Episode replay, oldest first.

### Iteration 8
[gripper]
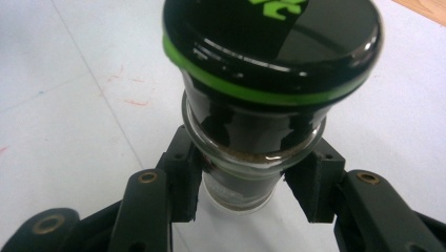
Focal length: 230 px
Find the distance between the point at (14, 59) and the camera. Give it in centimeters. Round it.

21 cm from the camera.

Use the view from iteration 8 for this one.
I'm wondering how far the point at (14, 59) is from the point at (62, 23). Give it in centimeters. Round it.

They're about 6 cm apart.

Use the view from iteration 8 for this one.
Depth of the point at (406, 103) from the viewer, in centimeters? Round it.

About 17 cm.


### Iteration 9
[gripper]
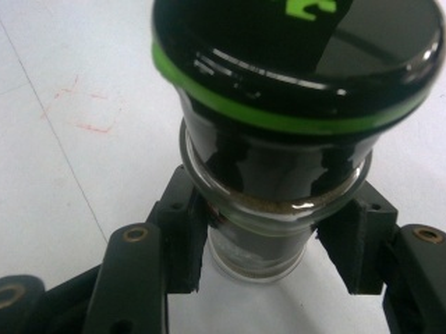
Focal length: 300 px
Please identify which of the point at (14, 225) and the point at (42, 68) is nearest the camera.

The point at (14, 225).

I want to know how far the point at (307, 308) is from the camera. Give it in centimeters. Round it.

12 cm or so.

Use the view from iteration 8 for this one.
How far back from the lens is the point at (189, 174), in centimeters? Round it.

Close to 7 cm.

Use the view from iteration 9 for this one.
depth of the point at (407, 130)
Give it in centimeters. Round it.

It's about 16 cm away.

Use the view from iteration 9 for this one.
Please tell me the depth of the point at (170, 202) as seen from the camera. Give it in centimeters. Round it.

Maybe 8 cm.

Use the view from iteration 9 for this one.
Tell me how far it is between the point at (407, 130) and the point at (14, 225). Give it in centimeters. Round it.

Straight line: 20 cm.

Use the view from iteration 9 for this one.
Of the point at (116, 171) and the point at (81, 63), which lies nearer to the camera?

The closer one is the point at (116, 171).

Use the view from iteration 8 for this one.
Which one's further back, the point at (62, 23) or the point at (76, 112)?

That would be the point at (62, 23).

